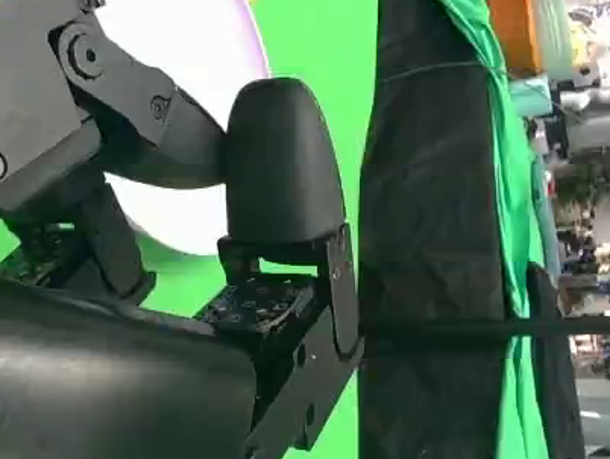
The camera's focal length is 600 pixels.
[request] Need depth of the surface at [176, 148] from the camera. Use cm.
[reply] 12.3 centimetres
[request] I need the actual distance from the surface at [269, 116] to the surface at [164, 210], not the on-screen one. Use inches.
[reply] 7.7 inches
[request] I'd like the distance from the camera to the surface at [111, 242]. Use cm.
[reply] 12.5 centimetres
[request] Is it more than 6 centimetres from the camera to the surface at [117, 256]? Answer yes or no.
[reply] yes
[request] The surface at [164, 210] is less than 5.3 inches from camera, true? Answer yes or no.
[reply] no
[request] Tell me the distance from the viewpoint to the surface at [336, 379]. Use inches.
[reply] 5.0 inches
